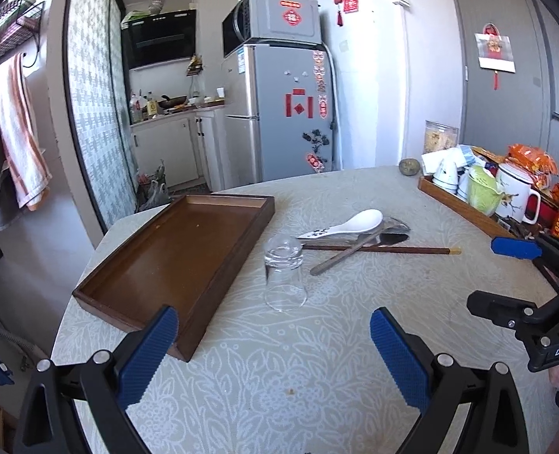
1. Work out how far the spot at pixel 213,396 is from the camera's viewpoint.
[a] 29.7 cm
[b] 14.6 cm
b
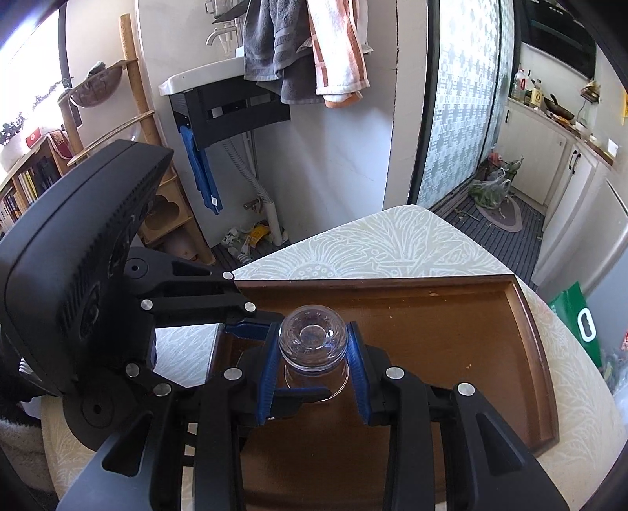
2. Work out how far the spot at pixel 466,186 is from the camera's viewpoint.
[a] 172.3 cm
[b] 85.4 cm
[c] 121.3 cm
c
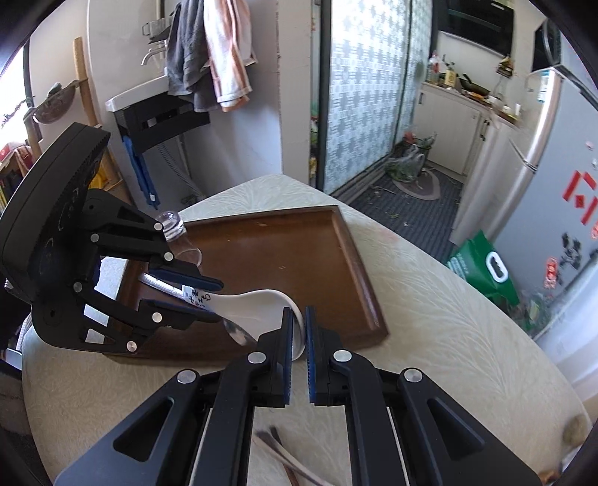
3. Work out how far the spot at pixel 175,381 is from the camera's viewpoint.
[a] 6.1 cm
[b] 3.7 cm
a
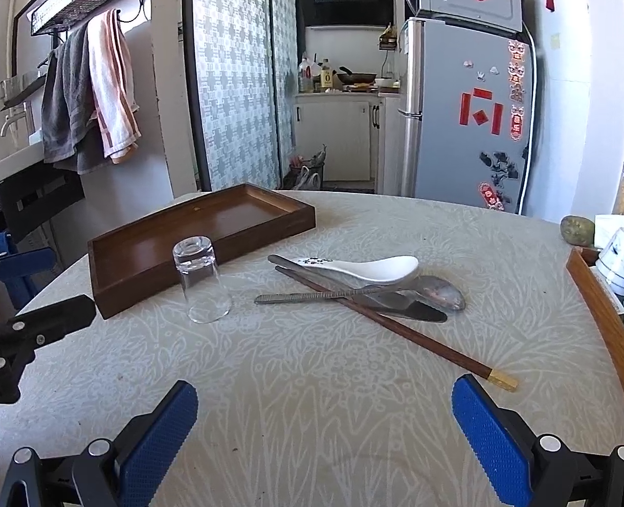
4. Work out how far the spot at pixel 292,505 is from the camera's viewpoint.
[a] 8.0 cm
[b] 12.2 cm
b
